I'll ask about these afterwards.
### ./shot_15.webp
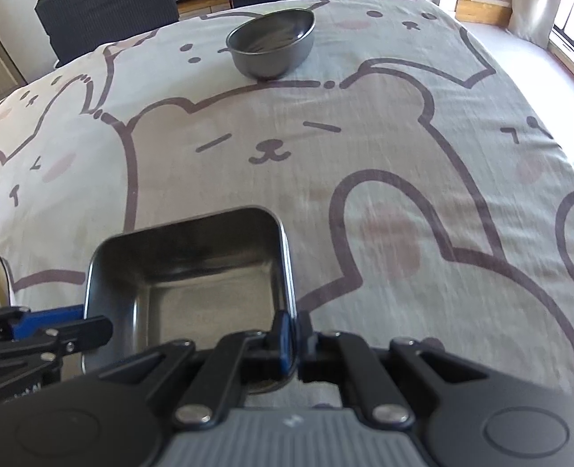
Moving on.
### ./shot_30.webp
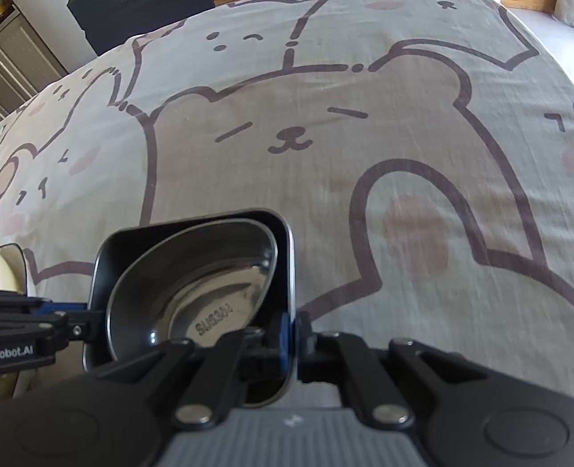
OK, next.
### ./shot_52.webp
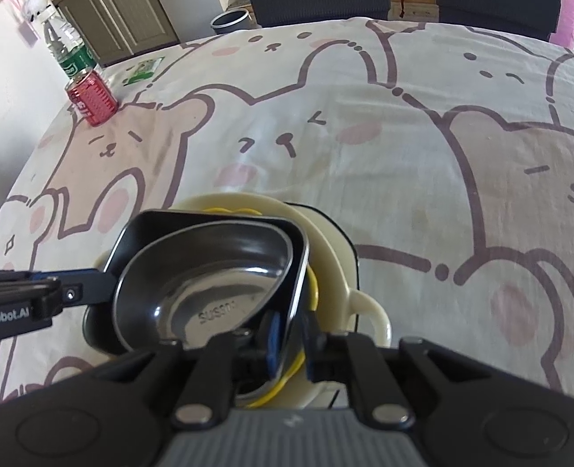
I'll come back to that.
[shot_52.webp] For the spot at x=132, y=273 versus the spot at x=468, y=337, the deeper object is the spot at x=468, y=337.
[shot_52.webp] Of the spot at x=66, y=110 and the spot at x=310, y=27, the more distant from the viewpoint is the spot at x=66, y=110.
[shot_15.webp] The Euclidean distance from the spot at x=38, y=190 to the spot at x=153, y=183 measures 17 cm.
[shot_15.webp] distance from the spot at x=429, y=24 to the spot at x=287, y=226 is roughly 39 cm
